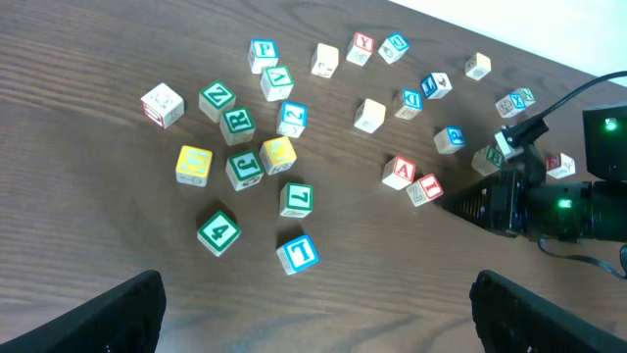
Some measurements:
[request] Could you tell me the width of the cream fish block seen at (370, 112) (centimeters)?
[reply] 3.6
[request] What's the grasp width for the cube seen at (194, 157) (centimeters)?
[reply] 3.1
[request] Estimate depth: the cream fish block seen at (370, 112). Give it in centimeters.
[reply] 42.3
[request] Estimate depth: the cube seen at (194, 157). Give it in centimeters.
[reply] 32.2
